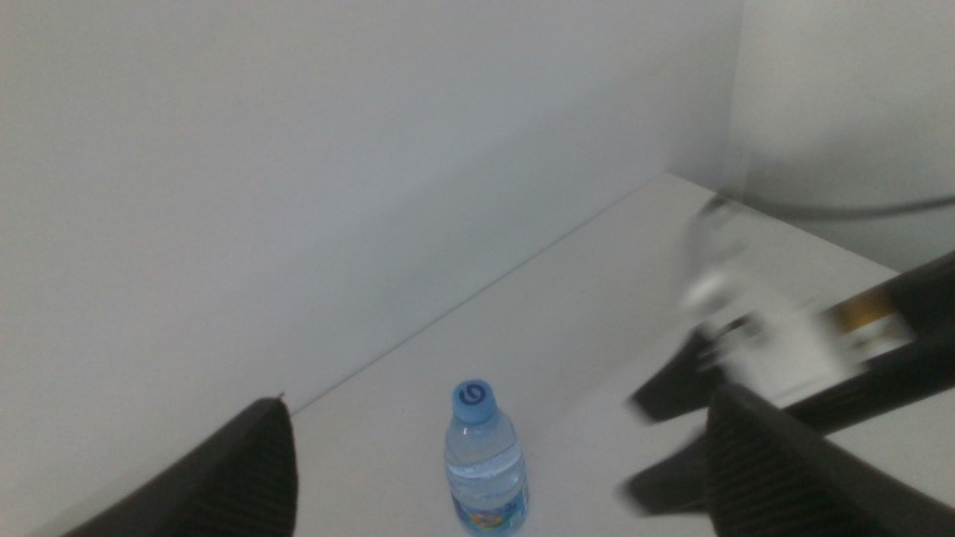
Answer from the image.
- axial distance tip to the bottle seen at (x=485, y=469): 12.5in
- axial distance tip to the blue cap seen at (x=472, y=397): 13.0in
